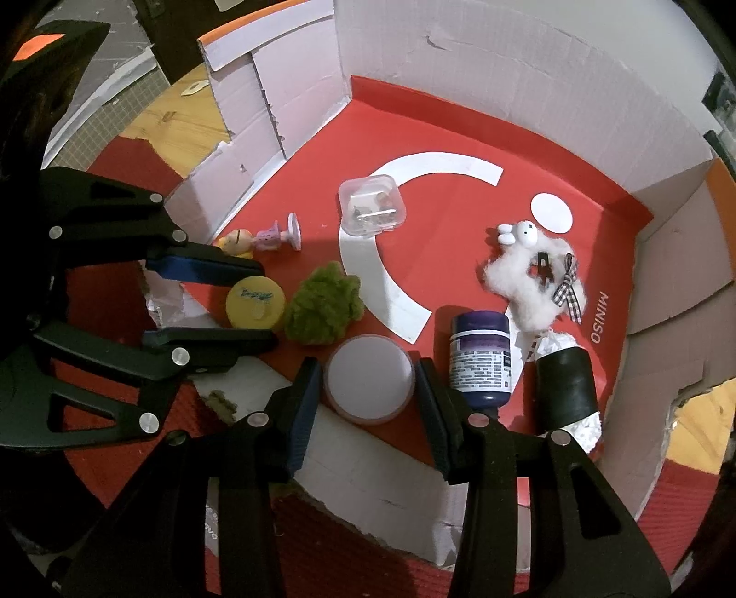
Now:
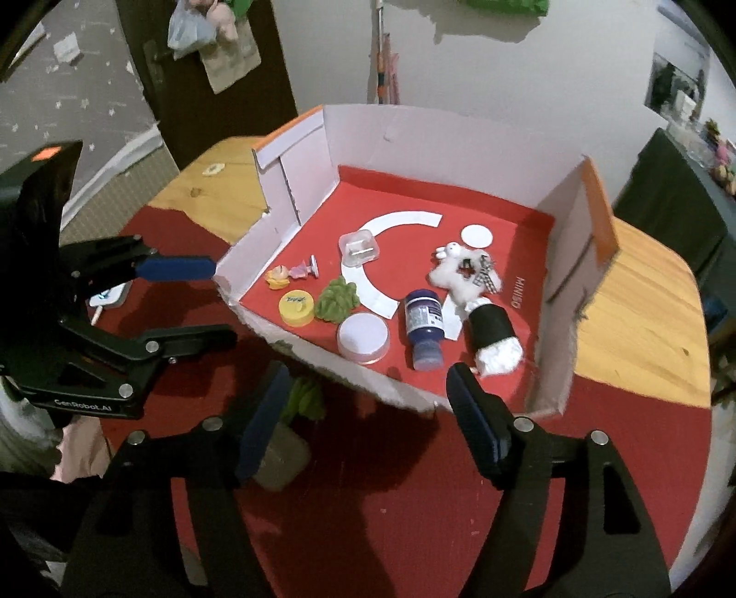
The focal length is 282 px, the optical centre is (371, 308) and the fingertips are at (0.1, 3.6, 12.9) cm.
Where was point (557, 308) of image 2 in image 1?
[645, 357]
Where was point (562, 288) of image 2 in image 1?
[658, 329]
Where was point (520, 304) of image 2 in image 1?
[600, 338]
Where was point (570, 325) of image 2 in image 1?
[668, 410]
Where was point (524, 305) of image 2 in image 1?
[604, 339]
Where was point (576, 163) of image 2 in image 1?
[703, 158]
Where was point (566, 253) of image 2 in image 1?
[672, 276]
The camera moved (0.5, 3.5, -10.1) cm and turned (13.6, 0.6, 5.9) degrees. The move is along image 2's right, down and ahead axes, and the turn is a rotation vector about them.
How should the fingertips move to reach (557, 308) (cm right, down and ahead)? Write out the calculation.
Same point in image 1: (645, 357)
Lens distortion: too large to triangulate
Depth by eye ≈ 19.2 cm
Right of the camera ≈ 15.1 cm
Down from the camera ≈ 0.0 cm
From the fingertips = (right, down, depth) - fingertips = (15.1, 0.0, 19.2) - (0.1, 3.6, 12.9) = (15.0, -3.6, 6.3) cm
Between the fingers? no
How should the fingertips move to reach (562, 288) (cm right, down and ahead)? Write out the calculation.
Same point in image 1: (658, 329)
Lens distortion: too large to triangulate
Depth by eye ≈ 19.2 cm
Right of the camera ≈ 15.7 cm
Down from the camera ≈ -1.6 cm
From the fingertips = (right, down, depth) - fingertips = (15.7, -1.6, 19.2) - (0.1, 3.6, 12.9) = (15.6, -5.2, 6.3) cm
Between the fingers? no
